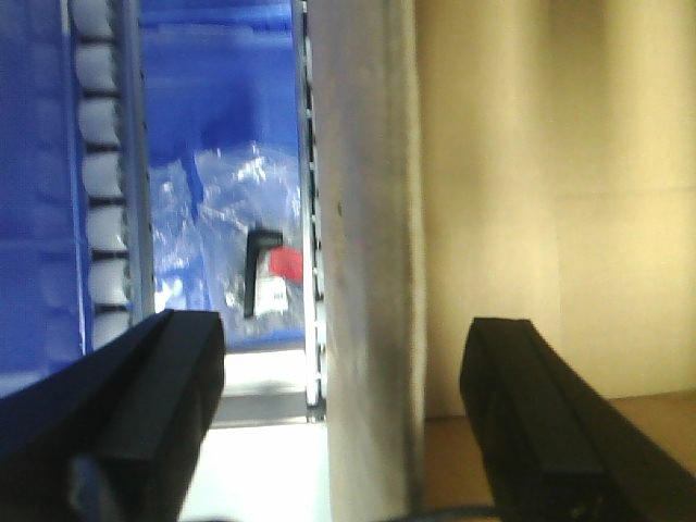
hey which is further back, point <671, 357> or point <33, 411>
point <671, 357>
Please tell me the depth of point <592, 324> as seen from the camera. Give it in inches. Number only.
12.5
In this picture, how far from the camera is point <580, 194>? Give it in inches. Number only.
12.4
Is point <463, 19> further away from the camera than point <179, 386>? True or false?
true
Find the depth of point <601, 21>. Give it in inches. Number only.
12.2
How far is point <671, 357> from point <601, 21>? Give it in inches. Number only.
7.9
